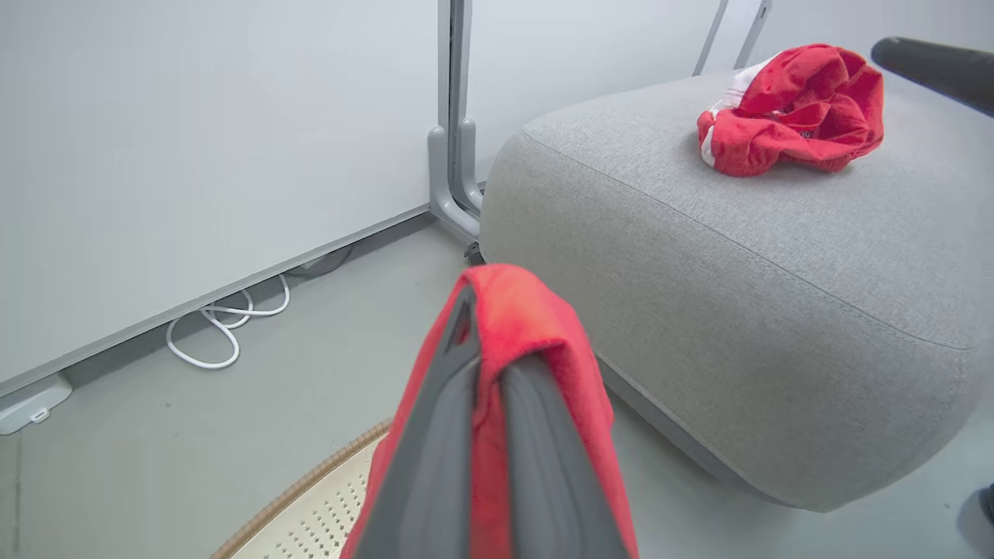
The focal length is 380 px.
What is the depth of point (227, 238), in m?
0.555
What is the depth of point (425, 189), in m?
0.787
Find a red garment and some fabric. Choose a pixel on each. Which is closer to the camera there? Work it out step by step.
Red garment: pixel (795, 113), depth ≈ 37.5 cm
Fabric: pixel (771, 296), depth ≈ 32.2 cm
Compare the depths: 32.2 < 37.5
Answer: fabric
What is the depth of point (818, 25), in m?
1.043
